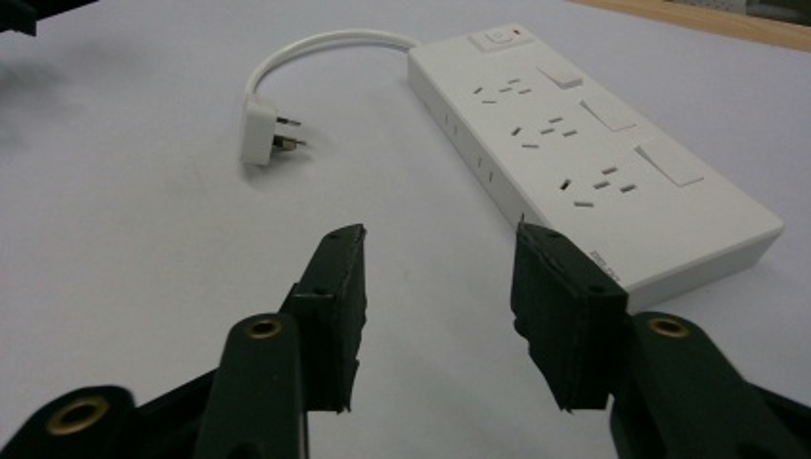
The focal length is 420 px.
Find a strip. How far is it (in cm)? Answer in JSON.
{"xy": [591, 159], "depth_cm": 19.8}
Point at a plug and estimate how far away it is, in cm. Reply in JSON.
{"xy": [261, 134], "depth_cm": 23.1}
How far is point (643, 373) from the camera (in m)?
0.061
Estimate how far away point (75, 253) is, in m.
0.220
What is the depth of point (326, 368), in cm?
7.4
